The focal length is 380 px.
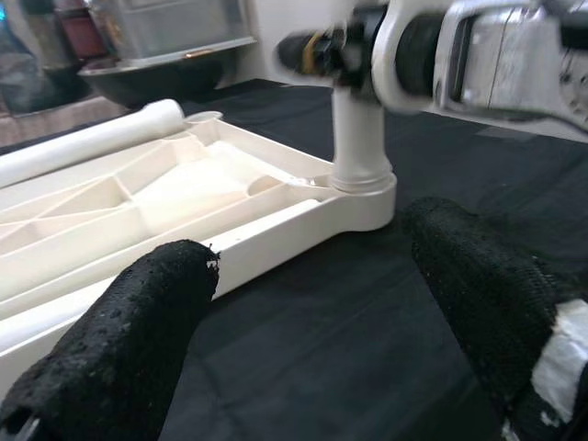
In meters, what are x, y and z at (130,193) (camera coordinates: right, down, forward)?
(-0.165, -0.033, 0.397)

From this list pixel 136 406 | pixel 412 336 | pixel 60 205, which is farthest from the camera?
pixel 60 205

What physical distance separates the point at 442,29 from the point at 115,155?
376mm

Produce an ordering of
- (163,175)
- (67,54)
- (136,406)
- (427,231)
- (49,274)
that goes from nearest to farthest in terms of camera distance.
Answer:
(136,406)
(427,231)
(49,274)
(163,175)
(67,54)

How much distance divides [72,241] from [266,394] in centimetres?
19.0

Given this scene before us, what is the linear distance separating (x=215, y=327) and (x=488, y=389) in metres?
0.194

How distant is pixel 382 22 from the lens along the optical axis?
0.204m

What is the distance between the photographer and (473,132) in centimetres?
45.7

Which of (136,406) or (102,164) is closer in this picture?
(136,406)

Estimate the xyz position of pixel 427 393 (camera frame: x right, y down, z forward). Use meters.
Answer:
(0.070, 0.084, 0.184)

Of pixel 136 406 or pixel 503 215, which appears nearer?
pixel 136 406

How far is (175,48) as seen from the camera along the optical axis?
785mm

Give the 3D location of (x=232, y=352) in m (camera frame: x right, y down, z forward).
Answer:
(-0.032, 0.077, 0.224)

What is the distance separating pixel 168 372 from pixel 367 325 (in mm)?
170

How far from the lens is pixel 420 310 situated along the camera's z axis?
9.03 inches

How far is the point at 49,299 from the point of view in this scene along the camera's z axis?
0.800 feet

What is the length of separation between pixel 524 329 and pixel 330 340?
16.8 centimetres

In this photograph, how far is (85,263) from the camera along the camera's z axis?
28.7 cm

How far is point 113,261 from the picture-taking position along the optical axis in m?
0.254

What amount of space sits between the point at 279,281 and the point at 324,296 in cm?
3.7

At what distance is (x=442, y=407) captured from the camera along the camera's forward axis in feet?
0.586

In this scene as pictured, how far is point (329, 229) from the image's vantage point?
290 millimetres

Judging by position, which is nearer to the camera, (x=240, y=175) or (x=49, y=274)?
(x=49, y=274)
